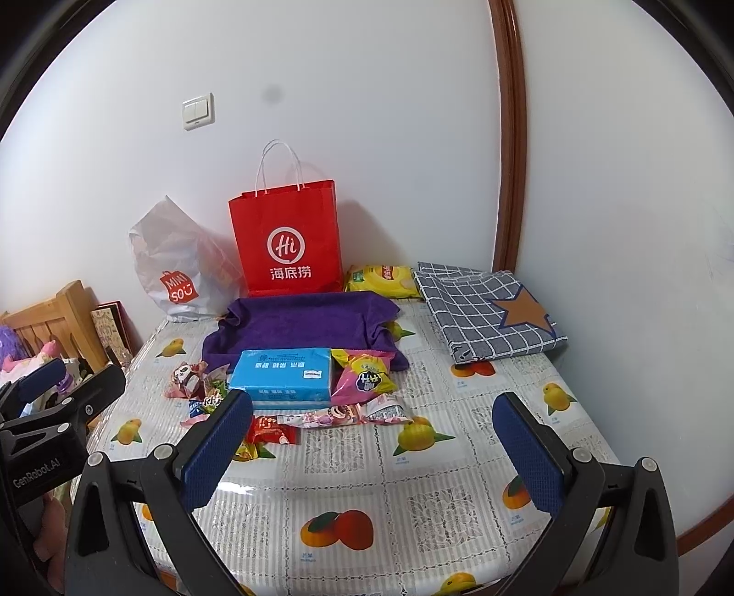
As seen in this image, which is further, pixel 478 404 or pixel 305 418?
pixel 478 404

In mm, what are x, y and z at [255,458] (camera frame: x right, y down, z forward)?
(-162, 202, 328)

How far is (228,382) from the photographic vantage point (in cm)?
39.6

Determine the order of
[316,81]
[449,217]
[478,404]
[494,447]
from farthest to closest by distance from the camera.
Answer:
[449,217]
[316,81]
[478,404]
[494,447]

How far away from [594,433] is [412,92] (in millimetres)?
803

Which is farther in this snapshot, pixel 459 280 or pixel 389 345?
pixel 459 280

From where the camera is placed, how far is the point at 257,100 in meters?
0.496

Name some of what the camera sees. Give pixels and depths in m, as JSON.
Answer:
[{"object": "yellow chip bag", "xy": [383, 278], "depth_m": 0.677}, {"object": "checked cloth", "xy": [482, 312], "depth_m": 0.584}]

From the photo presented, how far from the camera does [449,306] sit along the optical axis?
58.4 cm

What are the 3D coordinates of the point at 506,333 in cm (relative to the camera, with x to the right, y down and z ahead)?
(26.2, 4.3, 50.9)

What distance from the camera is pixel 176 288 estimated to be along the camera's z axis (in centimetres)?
56.1

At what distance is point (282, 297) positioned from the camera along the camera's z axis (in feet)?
2.069

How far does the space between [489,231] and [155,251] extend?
0.855m

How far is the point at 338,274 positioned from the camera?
62.3 cm

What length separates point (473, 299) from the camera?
631mm

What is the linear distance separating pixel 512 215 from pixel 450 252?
8.28 inches

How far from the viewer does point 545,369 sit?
0.452 metres

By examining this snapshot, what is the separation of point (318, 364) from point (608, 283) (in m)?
0.530
